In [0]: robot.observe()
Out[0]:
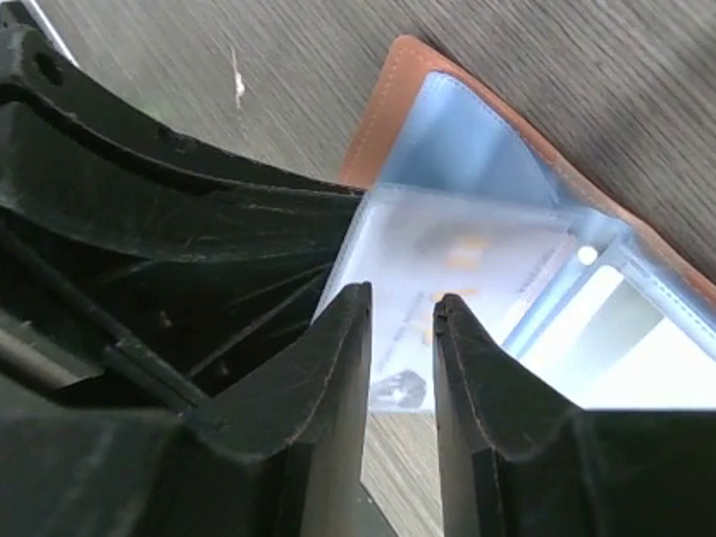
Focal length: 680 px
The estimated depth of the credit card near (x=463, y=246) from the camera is 17 centimetres.
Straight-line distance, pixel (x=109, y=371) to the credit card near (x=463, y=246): 9 centimetres.
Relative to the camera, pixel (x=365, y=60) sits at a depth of 21 centimetres.
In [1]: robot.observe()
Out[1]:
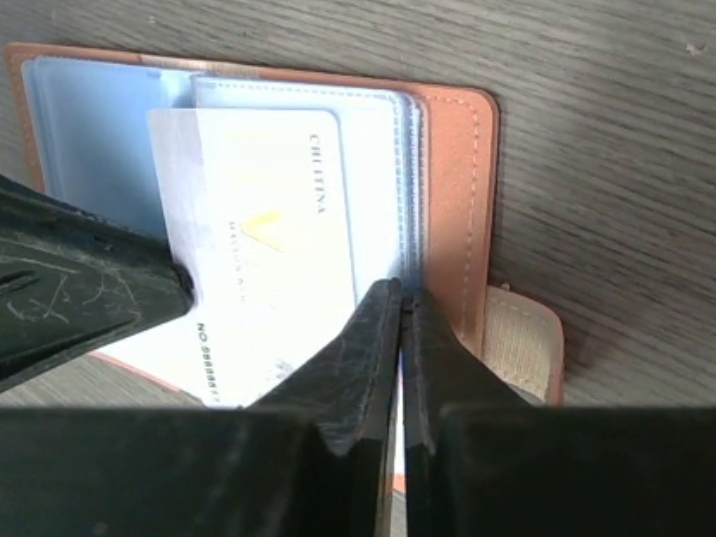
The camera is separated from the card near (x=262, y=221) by 16 centimetres.
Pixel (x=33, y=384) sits 29 centimetres from the camera.
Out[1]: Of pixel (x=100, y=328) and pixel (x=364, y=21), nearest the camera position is pixel (x=364, y=21).
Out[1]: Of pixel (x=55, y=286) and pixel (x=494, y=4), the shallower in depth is pixel (x=494, y=4).
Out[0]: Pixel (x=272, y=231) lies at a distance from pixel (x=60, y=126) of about 5 centimetres.
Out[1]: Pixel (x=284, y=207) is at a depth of 16 centimetres.
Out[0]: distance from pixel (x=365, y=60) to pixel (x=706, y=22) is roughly 10 centimetres
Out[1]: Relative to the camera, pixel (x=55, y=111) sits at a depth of 20 centimetres.
